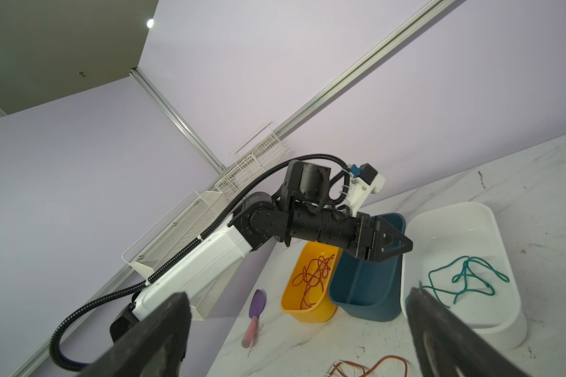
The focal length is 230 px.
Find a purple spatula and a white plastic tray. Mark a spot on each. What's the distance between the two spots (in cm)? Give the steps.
Purple spatula: at (257, 304), depth ≈ 80.7 cm
White plastic tray: at (453, 231), depth ≈ 50.0 cm
Gap across the image ≈ 57.2 cm
Depth gap = 80.7 - 50.0 = 30.7 cm
Straight-line distance = √(gap across the image² + depth gap²) = √(57.2² + 30.7²) = 64.9 cm
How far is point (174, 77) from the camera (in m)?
0.908
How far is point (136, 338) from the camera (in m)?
0.068
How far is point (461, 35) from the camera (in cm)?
50.8
